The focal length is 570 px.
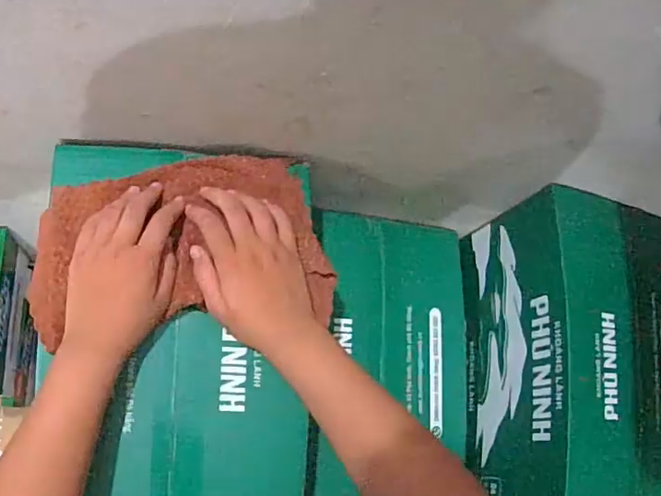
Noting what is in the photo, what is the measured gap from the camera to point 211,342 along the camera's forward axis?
0.491 meters

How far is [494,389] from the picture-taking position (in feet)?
2.150

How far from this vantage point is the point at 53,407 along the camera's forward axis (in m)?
0.375

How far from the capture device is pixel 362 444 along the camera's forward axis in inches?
15.94

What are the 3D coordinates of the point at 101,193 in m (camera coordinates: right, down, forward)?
(-0.203, -0.053, 0.478)

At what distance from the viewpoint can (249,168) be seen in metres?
0.531

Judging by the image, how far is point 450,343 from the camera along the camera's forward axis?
70.5cm

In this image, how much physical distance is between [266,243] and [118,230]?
126 millimetres

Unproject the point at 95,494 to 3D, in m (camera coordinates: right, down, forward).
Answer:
(-0.195, 0.214, 0.424)

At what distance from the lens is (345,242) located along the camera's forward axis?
2.280ft

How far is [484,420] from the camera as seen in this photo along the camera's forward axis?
0.665 meters

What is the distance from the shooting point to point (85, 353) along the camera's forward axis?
40.7 cm

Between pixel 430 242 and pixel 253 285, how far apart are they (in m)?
0.342

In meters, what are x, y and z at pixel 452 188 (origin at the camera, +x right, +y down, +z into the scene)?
(0.142, -0.068, 0.634)
